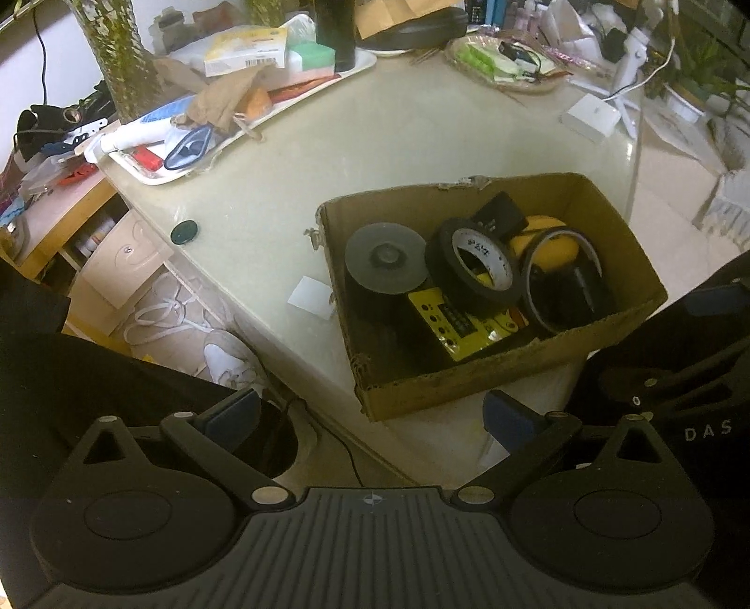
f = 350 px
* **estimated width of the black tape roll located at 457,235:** 6.9 cm.
